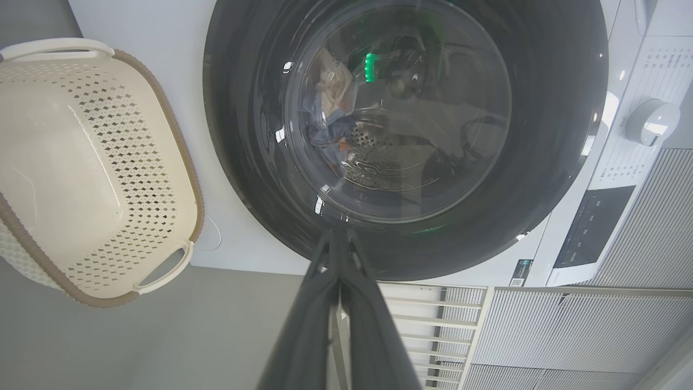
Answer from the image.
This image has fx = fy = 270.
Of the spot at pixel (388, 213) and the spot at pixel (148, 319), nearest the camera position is the spot at pixel (388, 213).
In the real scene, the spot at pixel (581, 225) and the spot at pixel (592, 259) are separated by 7.8 cm, point to point.
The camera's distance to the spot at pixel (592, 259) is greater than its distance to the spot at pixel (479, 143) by 5.8 cm.
